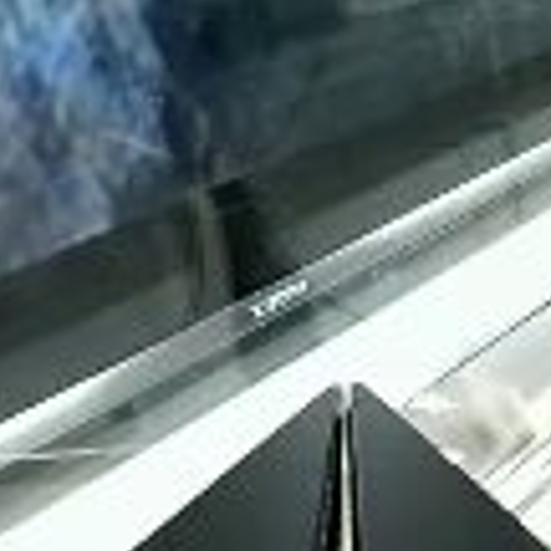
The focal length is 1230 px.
Is the spot at (293,160) located more distant from the camera compared to the spot at (28,278)? Yes or no? Yes
depth from camera for the spot at (94,344) About 39.0 centimeters
Range to the spot at (344,252)? About 47.0 centimeters
